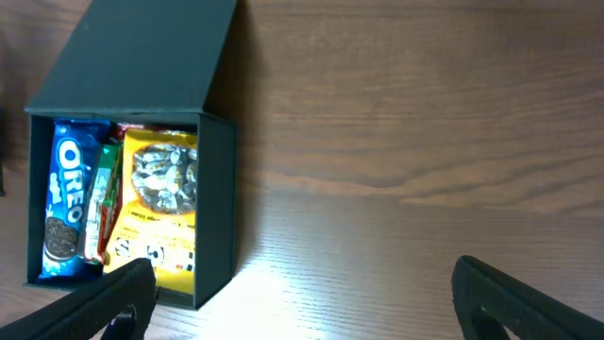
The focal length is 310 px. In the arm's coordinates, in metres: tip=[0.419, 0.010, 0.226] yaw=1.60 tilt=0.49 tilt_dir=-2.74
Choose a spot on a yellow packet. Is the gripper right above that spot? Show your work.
Yellow packet: pixel (154, 230)
Where the gripper would land: (343, 207)
Error right in the picture: about -0.180 m
Error up in the picture: about -0.021 m
Picture right, in the arm's axes = (cos(yaw), sin(yaw)) = (cos(1.60), sin(1.60)) = (-0.029, 1.000)
Picture up, in the arm's axes = (-sin(yaw), cos(yaw)) = (-1.000, -0.029)
Move = error right * picture right + error up * picture up = -0.180 * (-0.029, 1.000) + (-0.021) * (-1.000, -0.029) = (0.026, -0.179) m
New position = tip + move = (0.419, 0.010) + (0.026, -0.179) = (0.445, -0.169) m
Length of the move = sqrt(0.026^2 + (-0.179)^2) = 0.181 m
Lined up (within 0.02 m)? 0.181 >= 0.02, so no
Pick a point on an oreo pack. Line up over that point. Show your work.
Oreo pack: pixel (80, 133)
Where the gripper would land: (343, 207)
Error right in the picture: about -0.269 m
Error up in the picture: about 0.077 m
Picture right, in the arm's axes = (cos(yaw), sin(yaw)) = (cos(1.60), sin(1.60)) = (-0.029, 1.000)
Picture up, in the arm's axes = (-sin(yaw), cos(yaw)) = (-1.000, -0.029)
Move = error right * picture right + error up * picture up = -0.269 * (-0.029, 1.000) + 0.077 * (-1.000, -0.029) = (-0.069, -0.271) m
New position = tip + move = (0.419, 0.010) + (-0.069, -0.271) = (0.350, -0.261) m
Length of the move = sqrt((-0.069)^2 + (-0.271)^2) = 0.280 m
Already lined up (within 0.02 m)? 0.280 >= 0.02, so no
